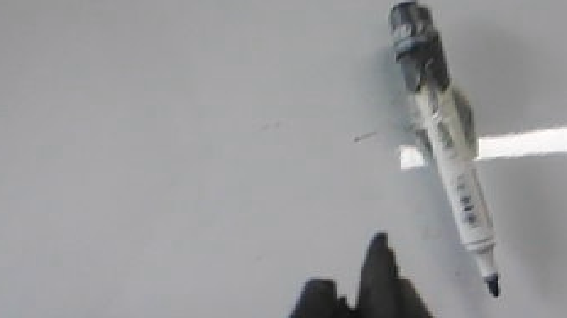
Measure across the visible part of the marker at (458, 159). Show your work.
Physical size ≈ 11.7 cm
Edges: (398, 4), (494, 250)
Size in pixels = √((494 - 398)² + (250 - 4)²) = 264 px
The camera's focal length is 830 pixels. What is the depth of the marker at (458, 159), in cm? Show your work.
Distance from the camera = focal length × physical size / size in pixels = 830 × 11.7 / 264 = 36.8 cm
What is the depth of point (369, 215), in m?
0.386
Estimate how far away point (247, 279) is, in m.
0.384
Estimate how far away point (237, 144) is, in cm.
39.0
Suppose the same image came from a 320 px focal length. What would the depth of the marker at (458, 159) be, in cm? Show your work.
Distance from the camera = focal length × physical size / size in pixels = 320 × 11.7 / 264 = 14.2 cm
